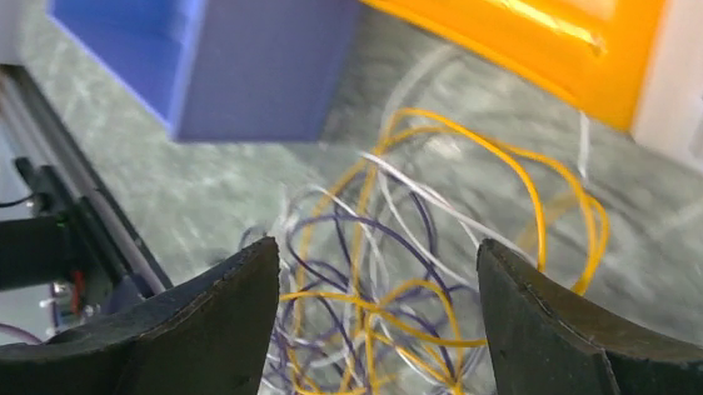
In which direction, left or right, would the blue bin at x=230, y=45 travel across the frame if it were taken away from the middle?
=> left
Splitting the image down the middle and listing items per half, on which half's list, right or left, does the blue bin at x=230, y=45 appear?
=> left
